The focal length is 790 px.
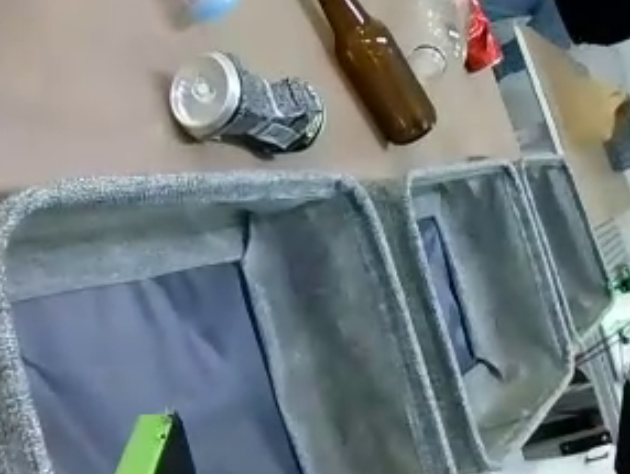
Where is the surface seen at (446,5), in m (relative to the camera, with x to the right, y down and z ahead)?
(0.183, -0.320, 1.060)

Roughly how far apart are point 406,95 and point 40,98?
402mm

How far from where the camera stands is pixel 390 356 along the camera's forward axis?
1.555ft

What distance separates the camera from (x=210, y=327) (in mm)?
441

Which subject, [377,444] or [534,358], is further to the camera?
[534,358]

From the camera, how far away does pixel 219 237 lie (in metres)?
0.47

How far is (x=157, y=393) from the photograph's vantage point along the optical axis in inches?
15.46

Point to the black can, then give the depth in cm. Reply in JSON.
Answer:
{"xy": [247, 102], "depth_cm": 46.9}

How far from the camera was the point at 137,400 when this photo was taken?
1.241ft

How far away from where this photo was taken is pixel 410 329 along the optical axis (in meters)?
0.47

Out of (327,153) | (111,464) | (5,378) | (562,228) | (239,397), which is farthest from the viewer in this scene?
(562,228)

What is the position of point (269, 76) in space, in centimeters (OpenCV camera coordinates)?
(-3.5, -12.4, 60.2)

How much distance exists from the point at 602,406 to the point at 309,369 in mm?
1781

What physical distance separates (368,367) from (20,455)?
28.1 centimetres

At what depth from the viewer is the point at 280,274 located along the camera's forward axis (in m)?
0.49

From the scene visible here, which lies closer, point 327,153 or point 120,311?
point 120,311

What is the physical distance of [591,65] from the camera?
3.48m

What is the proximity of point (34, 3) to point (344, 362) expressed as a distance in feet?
0.92
